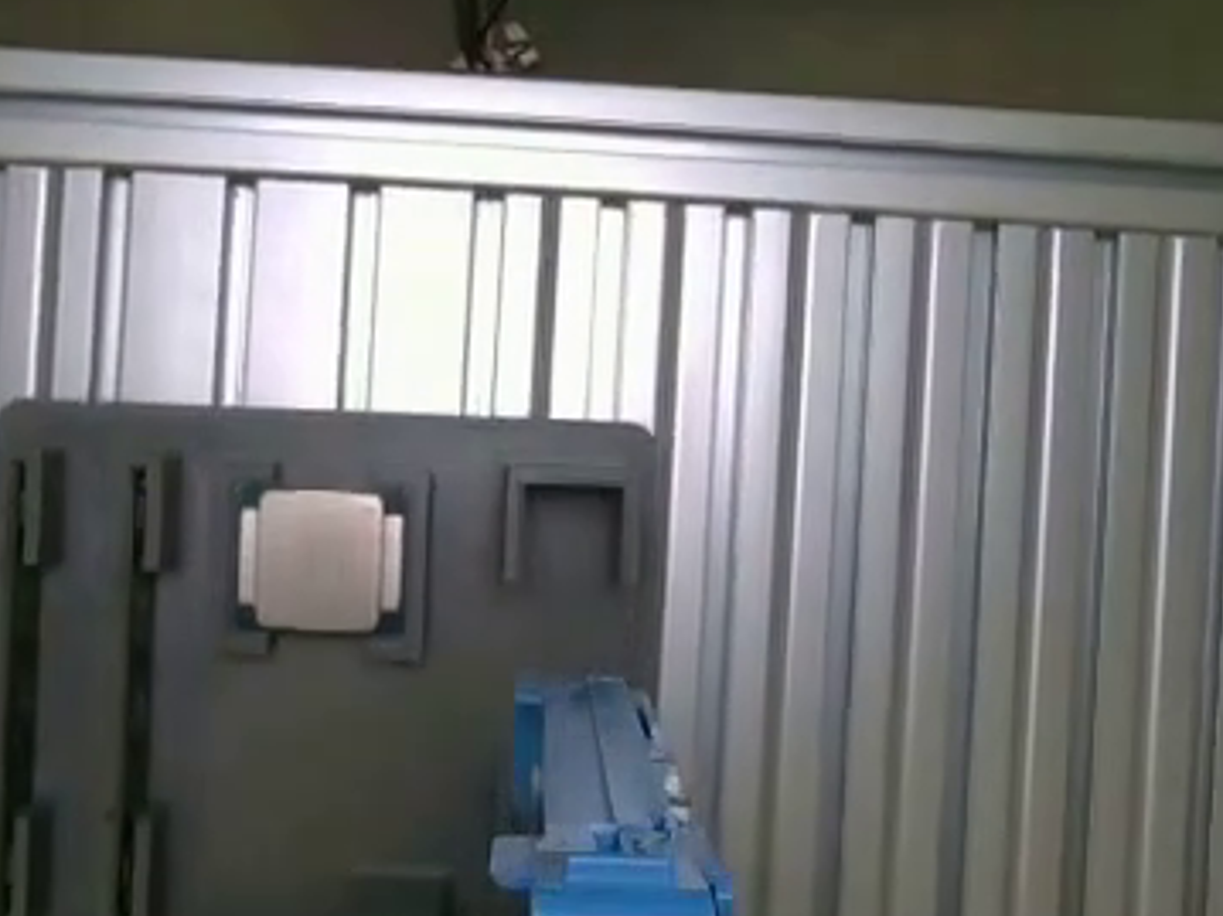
(1) Which side of the frame, right or left, holds the small square silver chip at (321,563)?
Solution: Left.
(2) Seen through the front of a slide of this image, which side holds the small square silver chip at (321,563), right or left?
Solution: Left.
(3) If I poke the grey fixture on its right side, will it slide toward the centre of the photo?
Solution: No.
(4) If this photo were rotated 180 degrees, which would then sit nearer the bottom edge, the grey fixture or the small square silver chip at (321,563)?
Solution: The small square silver chip.
